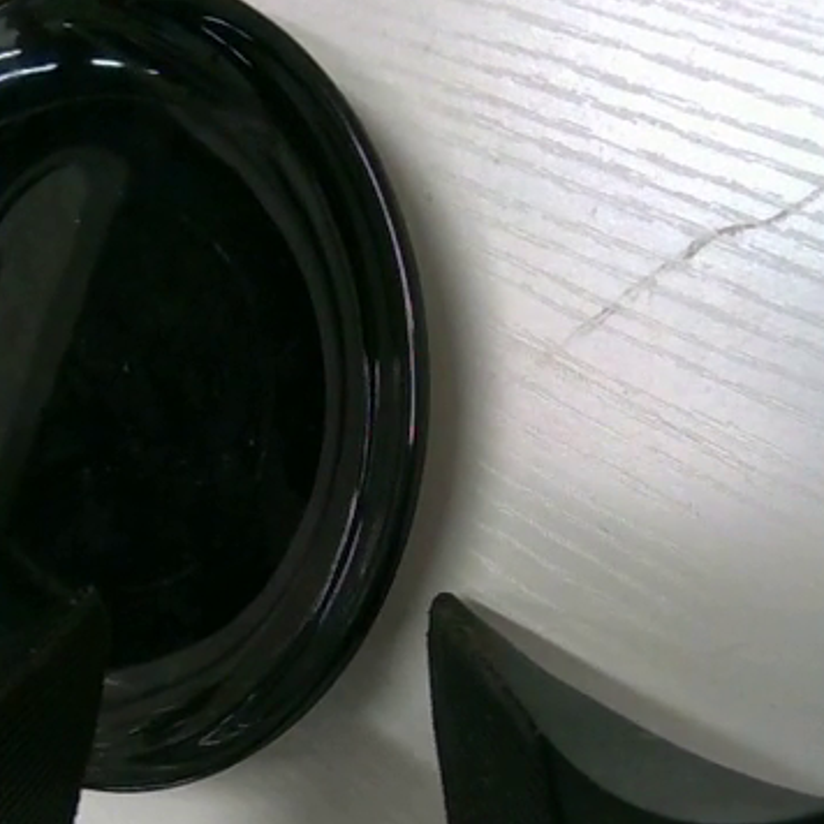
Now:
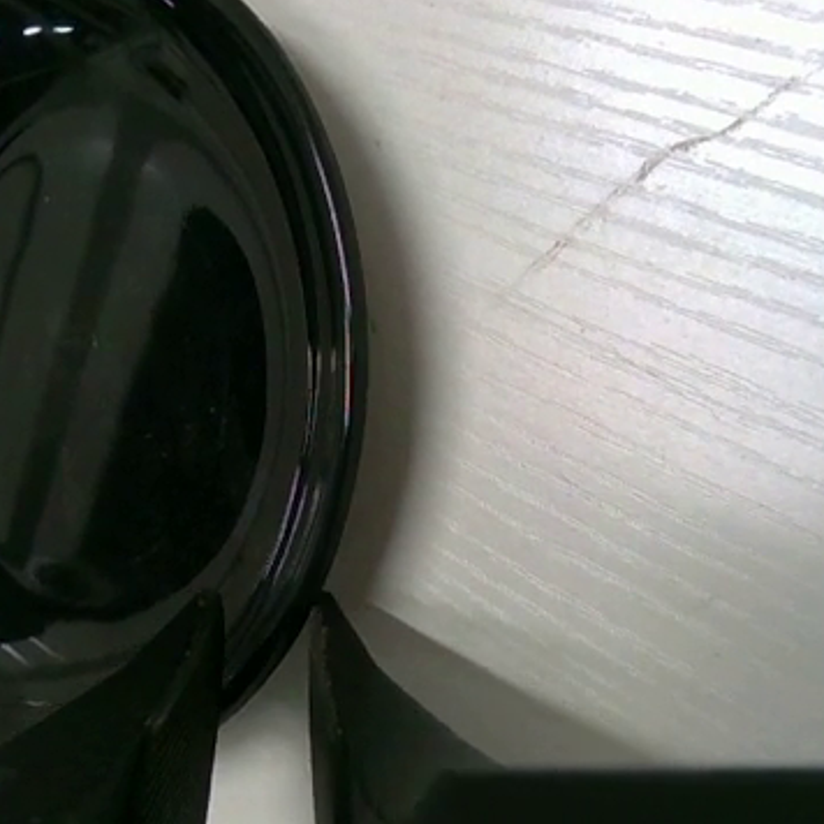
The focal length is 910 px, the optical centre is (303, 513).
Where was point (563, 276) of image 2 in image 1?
[609, 340]
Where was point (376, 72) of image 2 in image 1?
[430, 130]
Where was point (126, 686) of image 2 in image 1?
on the gripper
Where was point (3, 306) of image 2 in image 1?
[27, 324]
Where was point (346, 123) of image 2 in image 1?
[397, 176]
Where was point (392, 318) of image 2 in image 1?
[437, 366]
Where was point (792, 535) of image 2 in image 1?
[815, 592]
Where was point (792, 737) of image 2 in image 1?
[807, 772]
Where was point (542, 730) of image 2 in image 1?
hidden
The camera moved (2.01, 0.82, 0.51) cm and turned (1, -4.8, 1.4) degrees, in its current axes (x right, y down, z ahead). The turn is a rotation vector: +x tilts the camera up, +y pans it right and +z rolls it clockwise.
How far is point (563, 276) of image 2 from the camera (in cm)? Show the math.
Match in image 1: (609, 340)
Lens distortion: small
Corrected for the turn = (609, 340) rotated by (-1, 4.8, -1.4) degrees = (691, 343)
Shift in x = 691 - 563 = 128 px
Pixels from centre = 691 - 303 = 388 px
Depth = (focal length × move right - pixels from centre × move ahead) / shift = (910 × 2.01 - 388 × 0.51) / 128 = (1829.1 - 197.88) / 128 = 1631.22 / 128 = 12.7 cm
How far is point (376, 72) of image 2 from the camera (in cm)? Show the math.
Match in image 1: (430, 130)
Lens distortion: small
Corrected for the turn = (430, 130) rotated by (-1, 4.8, -1.4) degrees = (498, 139)
Shift in x = 498 - 376 = 122 px
Pixels from centre = 498 - 303 = 195 px
Depth = (focal length × move right - pixels from centre × move ahead) / shift = (910 × 2.01 - 195 × 0.51) / 122 = (1829.1 - 99.45) / 122 = 1729.65 / 122 = 14.2 cm
